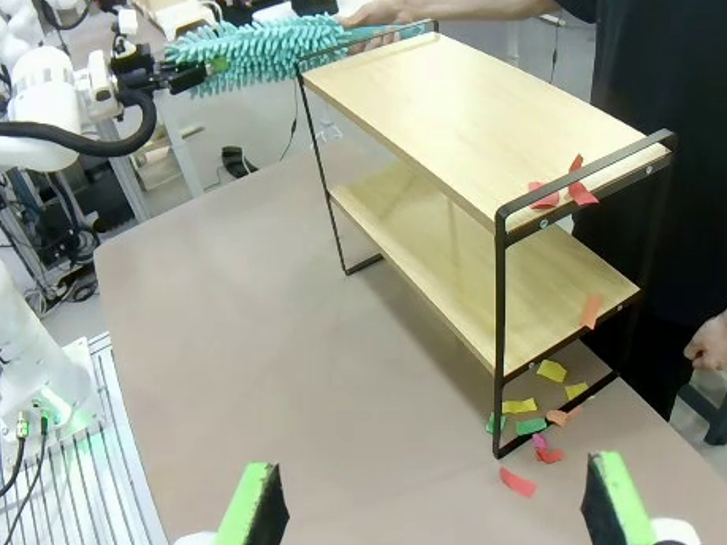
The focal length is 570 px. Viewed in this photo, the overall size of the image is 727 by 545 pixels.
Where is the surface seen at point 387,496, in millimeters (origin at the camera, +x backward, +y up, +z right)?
(-631, -261, 26)

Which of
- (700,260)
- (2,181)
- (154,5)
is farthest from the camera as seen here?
(2,181)

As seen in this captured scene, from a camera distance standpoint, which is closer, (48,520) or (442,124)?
(442,124)

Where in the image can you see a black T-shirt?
[719,78]

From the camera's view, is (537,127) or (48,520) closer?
(537,127)

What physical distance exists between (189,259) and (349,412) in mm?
465

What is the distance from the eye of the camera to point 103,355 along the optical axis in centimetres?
106.1

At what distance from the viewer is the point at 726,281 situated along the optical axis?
0.642m

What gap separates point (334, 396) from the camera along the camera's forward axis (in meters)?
0.748

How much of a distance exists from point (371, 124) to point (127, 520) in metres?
0.705

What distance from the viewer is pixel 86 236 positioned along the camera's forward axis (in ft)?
7.550

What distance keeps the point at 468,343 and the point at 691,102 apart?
1.227 feet

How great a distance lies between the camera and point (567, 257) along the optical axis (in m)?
0.639

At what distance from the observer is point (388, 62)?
67.2cm

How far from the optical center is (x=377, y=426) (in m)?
0.702

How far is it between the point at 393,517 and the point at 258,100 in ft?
10.646

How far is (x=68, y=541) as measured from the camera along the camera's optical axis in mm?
778

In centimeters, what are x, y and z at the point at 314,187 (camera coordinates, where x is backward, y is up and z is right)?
(-110.5, 16.5, -9.6)
